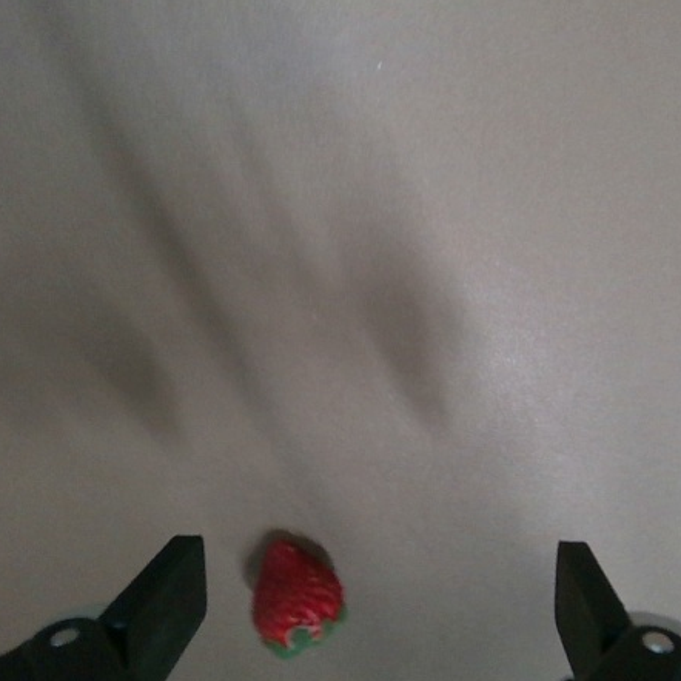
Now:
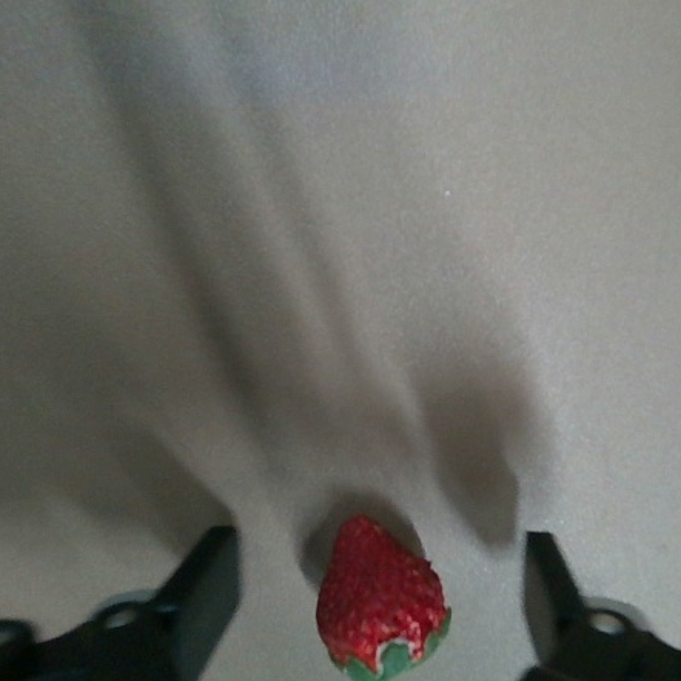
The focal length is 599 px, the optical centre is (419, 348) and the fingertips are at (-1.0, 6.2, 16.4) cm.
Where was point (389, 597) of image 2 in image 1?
[295, 598]
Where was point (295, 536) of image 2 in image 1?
[235, 560]
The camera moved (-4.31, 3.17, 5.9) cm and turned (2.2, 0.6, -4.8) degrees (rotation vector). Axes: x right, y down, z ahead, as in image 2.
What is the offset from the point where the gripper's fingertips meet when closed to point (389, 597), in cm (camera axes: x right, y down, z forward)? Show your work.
In image 1: (295, 598)
Lens distortion: small
With the camera's turn undone = (295, 598) rotated by (-2.2, -0.6, 4.8) degrees = (264, 614)
Disparity in x = 264 - 389 = -125 px
Pixels from centre = 264 - 419 = -155 px
Depth = (focal length · move right - pixels from centre · move ahead) / disparity = (599 · (-4.31) - (-155) · 5.9) / (-125) = (-2581.69 - (-914.5)) / (-125) = -1667.19 / (-125) = 13.3 cm
Right of the camera = (x - centre x) · depth / focal length = (389 - 419) · 13.3 / 599 = -0.7 cm
Down from the camera = (y - centre y) · depth / focal length = (597 - 348) · 13.3 / 599 = 5.5 cm
From the fingertips = (right, down, depth) - fingertips = (-0.7, 5.5, 13.3) - (-1.0, 6.2, 16.4) = (0.3, -0.7, -3.1) cm
Between the fingers? maybe
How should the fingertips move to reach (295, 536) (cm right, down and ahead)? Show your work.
In image 1: (235, 560)
Lens distortion: small
With the camera's turn undone = (235, 560) rotated by (-2.2, -0.6, 4.8) degrees = (207, 570)
Disparity in x = 207 - 295 = -88 px
Pixels from centre = 207 - 419 = -212 px
Depth = (focal length · move right - pixels from centre · move ahead) / disparity = (599 · (-4.31) - (-212) · 5.9) / (-88) = (-2581.69 - (-1250.8)) / (-88) = -1330.89 / (-88) = 15.1 cm
Right of the camera = (x - centre x) · depth / focal length = (295 - 419) · 15.1 / 599 = -3.1 cm
Down from the camera = (y - centre y) · depth / focal length = (536 - 348) · 15.1 / 599 = 4.7 cm
From the fingertips = (right, down, depth) - fingertips = (-3.1, 4.7, 15.1) - (-1.0, 6.2, 16.4) = (-2.1, -1.5, -1.3) cm
Between the fingers? maybe
